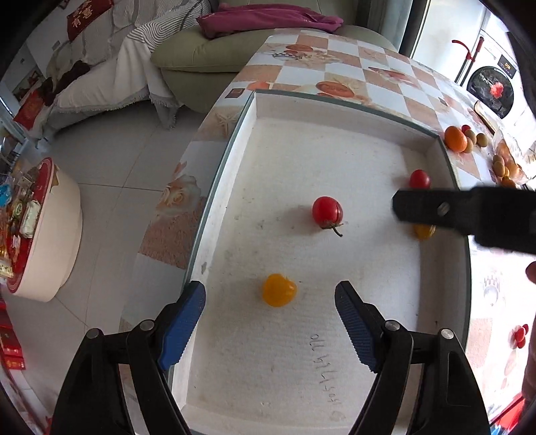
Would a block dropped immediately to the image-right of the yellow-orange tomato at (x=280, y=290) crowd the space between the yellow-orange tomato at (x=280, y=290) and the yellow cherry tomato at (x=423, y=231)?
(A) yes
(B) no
(A) yes
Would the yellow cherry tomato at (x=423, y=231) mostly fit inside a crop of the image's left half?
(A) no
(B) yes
(A) no
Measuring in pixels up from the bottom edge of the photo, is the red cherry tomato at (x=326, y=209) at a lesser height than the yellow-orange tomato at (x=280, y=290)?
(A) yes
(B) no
(B) no
